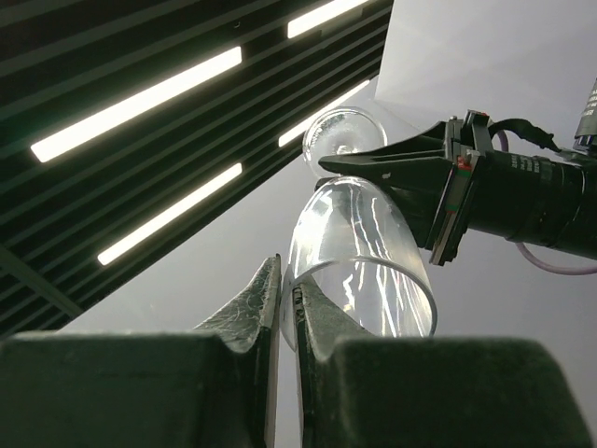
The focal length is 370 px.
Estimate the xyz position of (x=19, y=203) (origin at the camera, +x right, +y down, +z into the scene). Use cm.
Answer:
(-129.0, -10.7, 171.1)

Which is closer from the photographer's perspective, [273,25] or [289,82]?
[273,25]

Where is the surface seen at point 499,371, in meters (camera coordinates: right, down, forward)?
(0.018, 0.013, 0.032)

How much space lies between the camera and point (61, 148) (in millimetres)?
1654

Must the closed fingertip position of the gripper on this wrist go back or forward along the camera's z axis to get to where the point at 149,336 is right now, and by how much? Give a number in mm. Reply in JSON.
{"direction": "back", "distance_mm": 115}

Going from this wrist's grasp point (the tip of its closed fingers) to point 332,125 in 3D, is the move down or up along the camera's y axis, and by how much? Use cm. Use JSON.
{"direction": "up", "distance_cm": 9.4}

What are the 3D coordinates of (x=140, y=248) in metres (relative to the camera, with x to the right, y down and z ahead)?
(-1.071, 0.157, 2.584)

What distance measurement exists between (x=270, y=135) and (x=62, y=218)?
1.625 metres

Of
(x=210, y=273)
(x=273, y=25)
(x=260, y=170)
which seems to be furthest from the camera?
(x=260, y=170)

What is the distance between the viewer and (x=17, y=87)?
58.30 inches

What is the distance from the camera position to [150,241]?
103.30 inches

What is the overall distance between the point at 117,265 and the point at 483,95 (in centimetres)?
242.6

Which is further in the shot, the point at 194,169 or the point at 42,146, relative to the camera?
the point at 194,169

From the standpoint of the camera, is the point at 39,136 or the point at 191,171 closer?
the point at 39,136

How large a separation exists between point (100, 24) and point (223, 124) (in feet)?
3.449

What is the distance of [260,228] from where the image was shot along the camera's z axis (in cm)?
82.9

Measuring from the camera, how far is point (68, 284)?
2.251 meters

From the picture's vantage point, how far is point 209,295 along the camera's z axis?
736 millimetres

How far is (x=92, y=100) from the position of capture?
1.723 metres

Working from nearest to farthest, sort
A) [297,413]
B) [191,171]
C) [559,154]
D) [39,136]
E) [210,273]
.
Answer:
[559,154] → [297,413] → [210,273] → [39,136] → [191,171]

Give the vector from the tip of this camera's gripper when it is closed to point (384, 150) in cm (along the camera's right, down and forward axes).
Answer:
(6.6, -7.1, 10.4)

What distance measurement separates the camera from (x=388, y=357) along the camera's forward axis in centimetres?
3.3

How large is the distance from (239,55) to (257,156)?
3.188ft

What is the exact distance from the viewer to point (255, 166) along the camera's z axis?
9.962 ft

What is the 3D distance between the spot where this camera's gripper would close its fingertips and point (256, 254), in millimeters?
647

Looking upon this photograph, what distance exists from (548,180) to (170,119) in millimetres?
2141

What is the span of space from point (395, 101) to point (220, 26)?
147.8 cm
